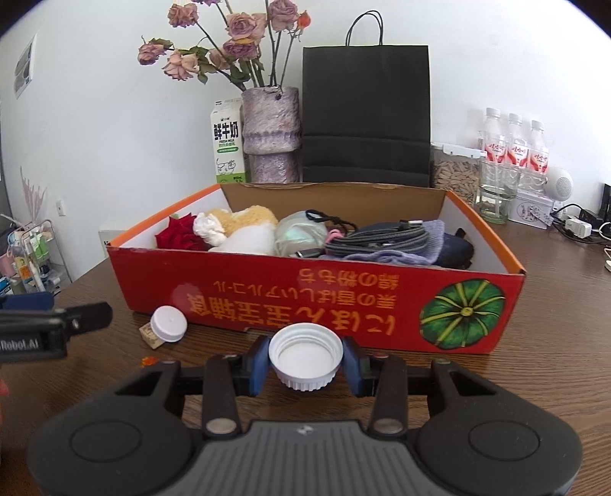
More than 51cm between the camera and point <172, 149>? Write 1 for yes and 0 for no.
1
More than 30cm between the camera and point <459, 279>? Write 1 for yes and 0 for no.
0
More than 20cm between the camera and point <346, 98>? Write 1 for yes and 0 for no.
1
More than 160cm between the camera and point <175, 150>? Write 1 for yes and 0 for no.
0
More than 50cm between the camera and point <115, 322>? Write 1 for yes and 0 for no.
0
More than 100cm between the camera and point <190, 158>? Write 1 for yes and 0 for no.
0
